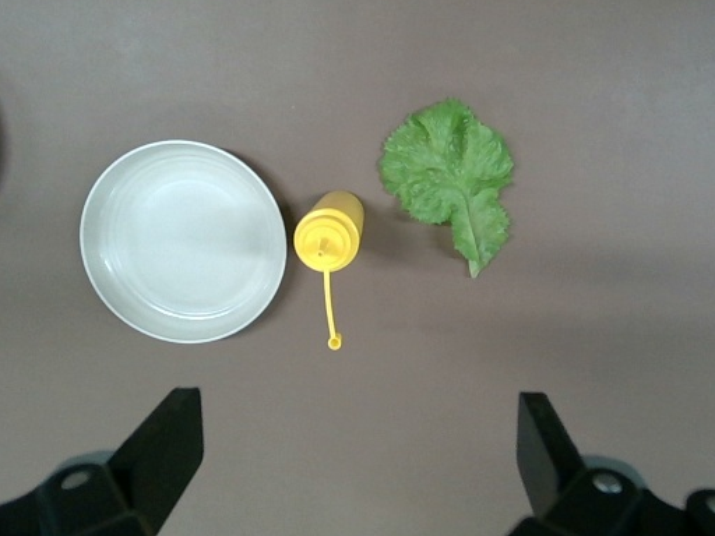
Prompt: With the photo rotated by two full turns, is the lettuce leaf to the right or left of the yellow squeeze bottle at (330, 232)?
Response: Right.

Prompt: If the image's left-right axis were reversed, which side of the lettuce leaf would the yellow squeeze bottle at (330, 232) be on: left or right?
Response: Right.

